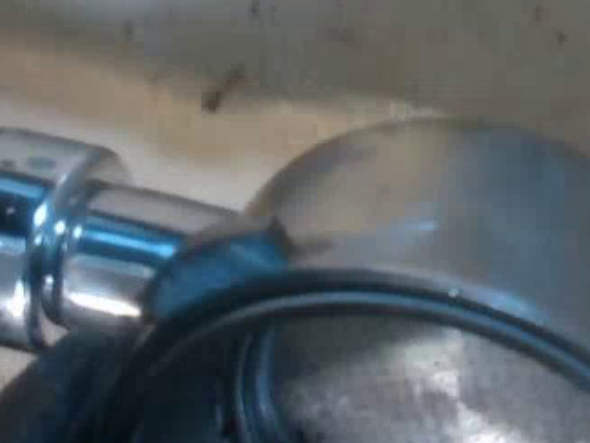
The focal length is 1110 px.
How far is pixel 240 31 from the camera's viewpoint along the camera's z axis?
0.154m

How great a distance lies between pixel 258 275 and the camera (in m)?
0.098

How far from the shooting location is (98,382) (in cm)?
9.8

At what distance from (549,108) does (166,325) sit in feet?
0.205

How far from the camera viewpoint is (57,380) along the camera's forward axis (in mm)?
93

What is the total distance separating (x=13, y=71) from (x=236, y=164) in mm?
39

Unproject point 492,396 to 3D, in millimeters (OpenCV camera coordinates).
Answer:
(22, 19, 121)

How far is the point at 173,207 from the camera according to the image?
0.138 metres

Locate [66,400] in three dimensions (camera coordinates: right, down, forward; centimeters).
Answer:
(-1.8, 1.4, 9.2)

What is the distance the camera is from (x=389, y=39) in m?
0.144

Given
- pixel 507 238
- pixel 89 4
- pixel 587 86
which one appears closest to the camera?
pixel 507 238

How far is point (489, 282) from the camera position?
0.301 ft

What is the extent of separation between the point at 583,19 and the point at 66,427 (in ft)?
0.252

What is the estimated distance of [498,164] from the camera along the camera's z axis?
0.110 meters

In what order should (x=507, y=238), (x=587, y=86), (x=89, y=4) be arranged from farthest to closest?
(x=89, y=4) → (x=587, y=86) → (x=507, y=238)

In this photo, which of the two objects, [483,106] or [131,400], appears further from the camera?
[483,106]

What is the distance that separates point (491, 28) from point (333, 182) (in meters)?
0.040

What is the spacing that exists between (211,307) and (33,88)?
0.091m

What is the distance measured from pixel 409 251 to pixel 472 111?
0.176 ft

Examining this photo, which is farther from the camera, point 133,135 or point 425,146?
point 133,135

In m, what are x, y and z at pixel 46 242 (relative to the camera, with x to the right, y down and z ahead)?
(-0.029, 0.002, 0.134)

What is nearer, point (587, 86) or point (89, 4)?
point (587, 86)

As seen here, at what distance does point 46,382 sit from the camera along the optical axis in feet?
0.306
